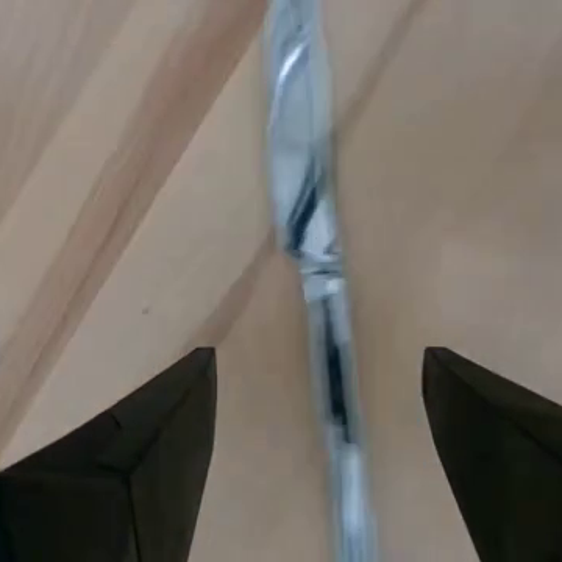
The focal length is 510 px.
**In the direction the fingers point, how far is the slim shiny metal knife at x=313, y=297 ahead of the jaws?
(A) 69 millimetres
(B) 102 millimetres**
A

